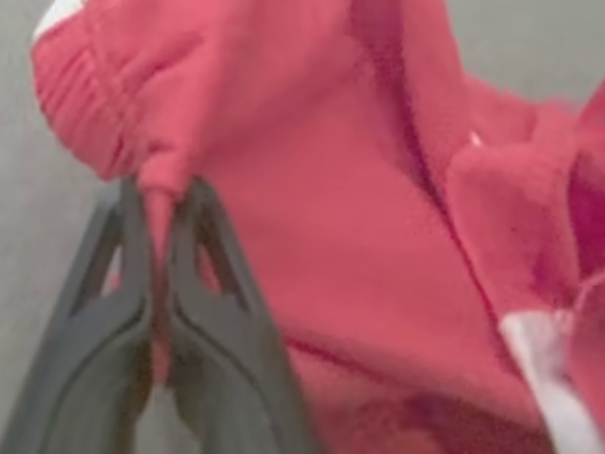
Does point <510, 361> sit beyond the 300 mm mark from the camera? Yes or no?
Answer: no
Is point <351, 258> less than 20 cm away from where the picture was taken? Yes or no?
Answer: yes
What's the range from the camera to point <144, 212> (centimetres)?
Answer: 9.5 cm
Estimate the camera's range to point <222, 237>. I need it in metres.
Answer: 0.094 m
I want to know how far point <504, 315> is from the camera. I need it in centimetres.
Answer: 13.6 cm
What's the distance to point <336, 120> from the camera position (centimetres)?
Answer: 13.9 cm
